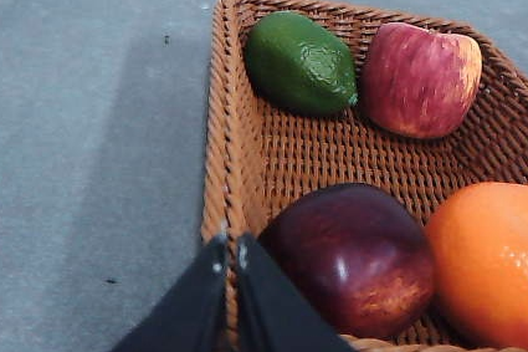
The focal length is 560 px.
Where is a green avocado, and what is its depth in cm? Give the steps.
Pixel: (302, 65)
Edge pixels: (247, 34), (356, 102)
Size in the image = sqrt((356 - 247)**2 + (102 - 34)**2) = 128 px
Physical size ~ 8.3 cm
Distance from the camera = focal length * physical size / size in the image = 560 * 8.3 / 128 = 36.3 cm
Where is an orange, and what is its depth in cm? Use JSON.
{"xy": [526, 265], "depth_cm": 20.8}
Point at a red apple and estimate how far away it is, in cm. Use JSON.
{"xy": [419, 77], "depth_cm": 33.2}
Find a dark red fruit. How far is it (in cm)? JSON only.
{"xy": [357, 258], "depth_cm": 19.8}
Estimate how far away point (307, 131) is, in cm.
36.1
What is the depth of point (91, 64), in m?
0.413
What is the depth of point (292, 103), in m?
0.361
